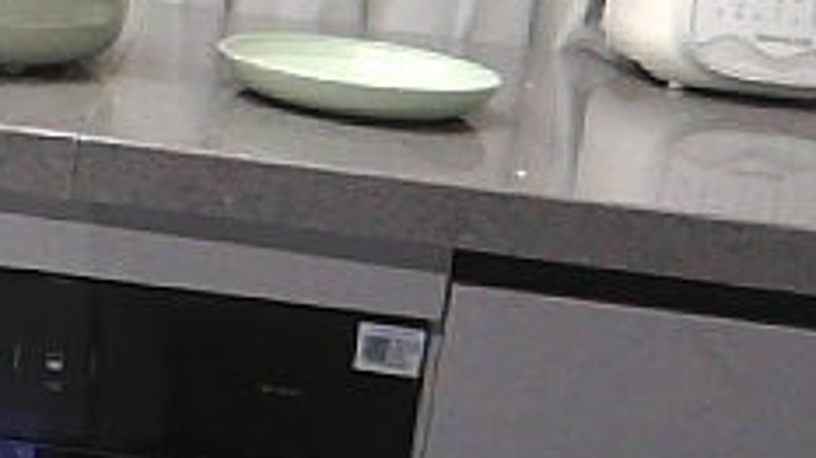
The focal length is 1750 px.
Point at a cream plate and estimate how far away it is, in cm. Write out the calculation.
Position in the image: (411, 89)
Edge pixels: (227, 61), (491, 94)
Apparent size = sqrt((491 - 227)^2 + (94 - 61)^2) = 266 px
Actual size: about 17.6 cm
Distance = focal length * actual size / apparent size = 1750 * 17.6 / 266 = 115.8 cm
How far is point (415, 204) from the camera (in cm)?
100.7
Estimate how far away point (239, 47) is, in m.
1.243
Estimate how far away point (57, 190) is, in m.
1.019
